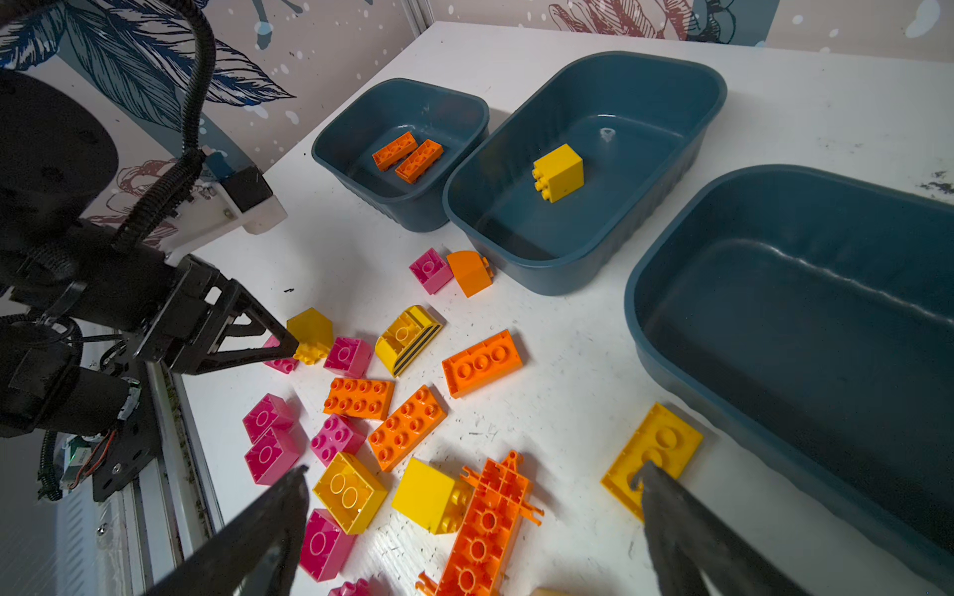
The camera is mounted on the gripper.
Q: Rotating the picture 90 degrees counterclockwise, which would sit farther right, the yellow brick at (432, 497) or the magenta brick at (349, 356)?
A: the yellow brick
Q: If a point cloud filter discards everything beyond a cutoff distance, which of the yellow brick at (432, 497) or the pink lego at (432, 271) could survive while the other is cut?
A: the yellow brick
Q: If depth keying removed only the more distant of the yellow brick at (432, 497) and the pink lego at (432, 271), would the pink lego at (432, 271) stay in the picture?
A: no
